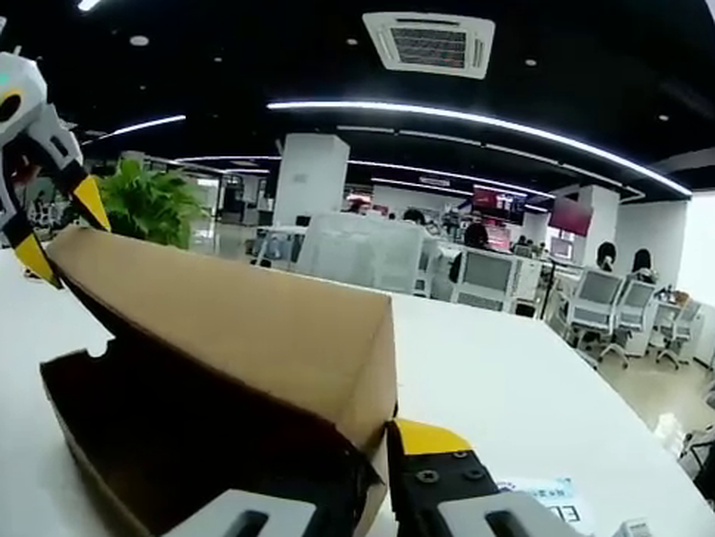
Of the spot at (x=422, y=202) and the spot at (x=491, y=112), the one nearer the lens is the spot at (x=491, y=112).
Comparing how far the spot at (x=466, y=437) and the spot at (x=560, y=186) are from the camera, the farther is the spot at (x=560, y=186).
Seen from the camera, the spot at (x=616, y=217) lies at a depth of 4.43 metres.
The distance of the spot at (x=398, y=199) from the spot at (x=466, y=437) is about 4.87 metres.
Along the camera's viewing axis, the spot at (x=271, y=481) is 0.06 metres out.
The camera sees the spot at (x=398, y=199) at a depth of 4.98 metres.
